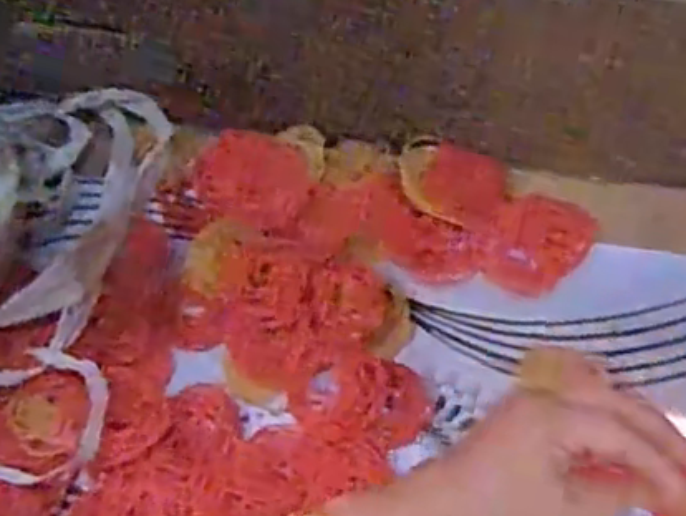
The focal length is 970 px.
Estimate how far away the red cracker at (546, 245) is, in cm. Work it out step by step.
Edge pixels: (487, 244), (594, 244)
Real span ~ 7.6 cm
Span in the image = 594 - 487 = 107 px
Depth = focal length * real span / span in the image = 970 * 7.6 / 107 = 68.9 cm
